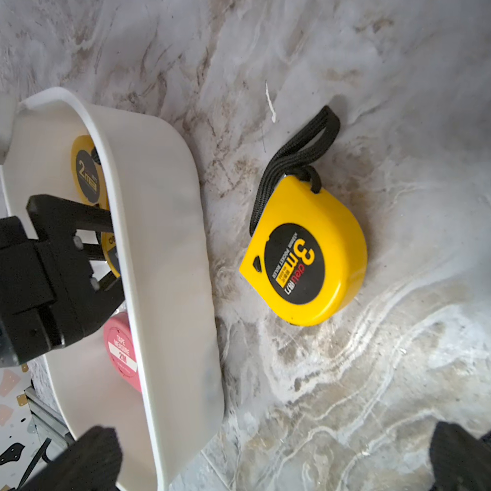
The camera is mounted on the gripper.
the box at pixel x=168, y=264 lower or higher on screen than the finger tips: higher
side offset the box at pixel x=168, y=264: 6.3 centimeters left
